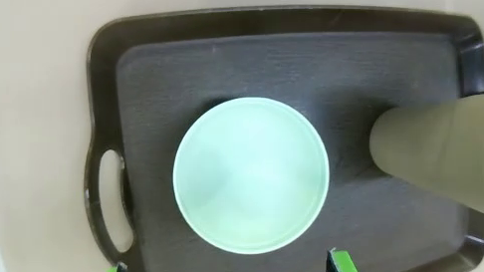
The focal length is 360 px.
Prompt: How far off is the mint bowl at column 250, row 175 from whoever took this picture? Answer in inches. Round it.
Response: The camera is 12 in from the mint bowl at column 250, row 175.

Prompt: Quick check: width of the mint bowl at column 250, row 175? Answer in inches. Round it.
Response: Best guess: 5 in.

